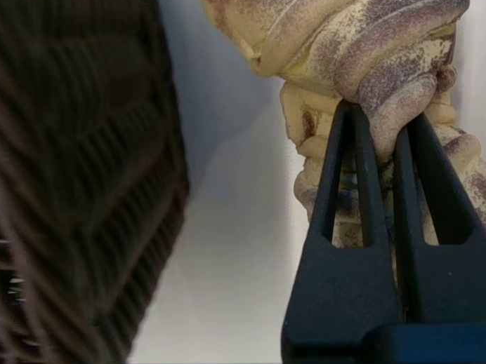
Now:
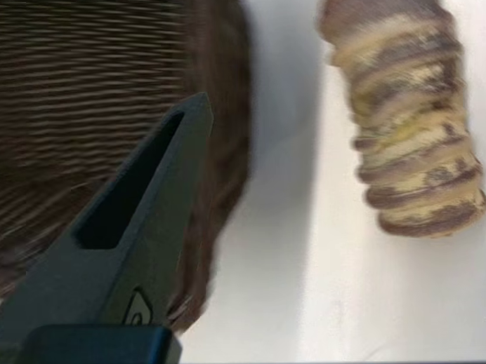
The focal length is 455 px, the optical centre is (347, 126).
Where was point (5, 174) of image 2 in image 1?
out of view
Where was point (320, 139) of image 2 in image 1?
[278, 135]
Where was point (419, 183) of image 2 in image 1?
hidden
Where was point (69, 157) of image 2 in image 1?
out of view
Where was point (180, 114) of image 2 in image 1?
on the gripper
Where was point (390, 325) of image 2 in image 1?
out of view
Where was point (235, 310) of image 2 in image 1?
out of view
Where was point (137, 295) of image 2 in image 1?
on the gripper
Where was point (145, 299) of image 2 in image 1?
on the gripper
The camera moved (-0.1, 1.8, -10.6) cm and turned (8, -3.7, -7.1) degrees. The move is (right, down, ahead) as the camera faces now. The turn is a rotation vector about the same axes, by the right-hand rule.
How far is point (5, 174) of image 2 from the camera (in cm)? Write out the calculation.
Same point in image 1: out of view, so can't triangulate
Depth: about 33.9 cm
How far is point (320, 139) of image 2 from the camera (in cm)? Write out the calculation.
Same point in image 1: (278, 135)
Lens distortion: small
Corrected for the turn = (278, 135) rotated by (-8, 3.7, 7.1) degrees = (303, 192)
Shift in y = 192 - 139 = 53 px
Pixels from centre = 192 - 126 = 66 px
Depth = (focal length * move down - pixels from centre * move ahead) / shift = (455 * 1.8 - 66 * (-10.6)) / 53 = (819 - (-699.6)) / 53 = 1518.6 / 53 = 28.7 cm
